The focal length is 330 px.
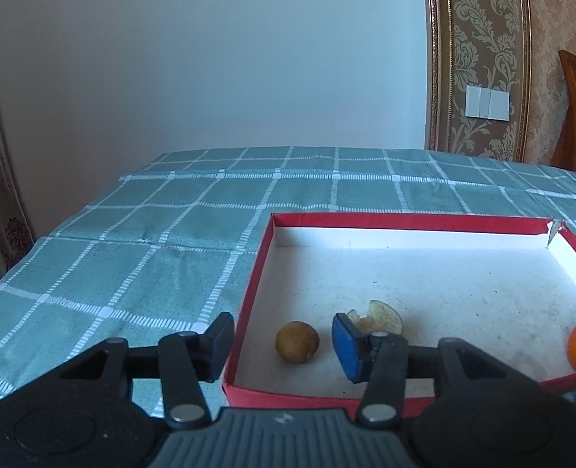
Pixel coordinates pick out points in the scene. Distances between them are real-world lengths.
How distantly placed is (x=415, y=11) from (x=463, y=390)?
35.29 inches

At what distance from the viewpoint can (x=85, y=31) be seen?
0.60 m

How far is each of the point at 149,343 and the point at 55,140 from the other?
2.718ft

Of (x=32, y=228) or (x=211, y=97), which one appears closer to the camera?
(x=211, y=97)

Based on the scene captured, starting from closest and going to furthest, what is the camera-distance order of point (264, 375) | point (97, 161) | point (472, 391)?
point (472, 391) → point (264, 375) → point (97, 161)

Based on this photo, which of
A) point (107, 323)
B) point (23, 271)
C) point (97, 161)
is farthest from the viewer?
point (97, 161)

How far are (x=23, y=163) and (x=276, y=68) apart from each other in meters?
0.79

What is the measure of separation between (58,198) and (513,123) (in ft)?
4.59

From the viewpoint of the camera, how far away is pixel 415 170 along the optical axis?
0.51m

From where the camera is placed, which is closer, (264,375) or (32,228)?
(264,375)

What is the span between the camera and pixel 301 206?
39.3 centimetres

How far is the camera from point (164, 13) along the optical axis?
0.63 meters

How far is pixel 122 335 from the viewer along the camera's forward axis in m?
0.22

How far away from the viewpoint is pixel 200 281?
0.28m

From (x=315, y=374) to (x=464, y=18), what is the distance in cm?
91.3

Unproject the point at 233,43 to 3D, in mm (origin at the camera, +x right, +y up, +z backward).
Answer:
(-131, 464, -690)

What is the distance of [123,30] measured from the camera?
629 mm

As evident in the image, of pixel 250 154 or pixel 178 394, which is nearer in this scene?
pixel 178 394

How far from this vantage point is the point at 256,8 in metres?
0.65

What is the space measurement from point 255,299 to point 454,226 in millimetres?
202

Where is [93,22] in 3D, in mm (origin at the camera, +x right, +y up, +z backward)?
(-500, 553, -599)

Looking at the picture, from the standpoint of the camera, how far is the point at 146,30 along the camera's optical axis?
0.64 m

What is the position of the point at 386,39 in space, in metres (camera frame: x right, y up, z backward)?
(0.251, 0.496, -0.699)
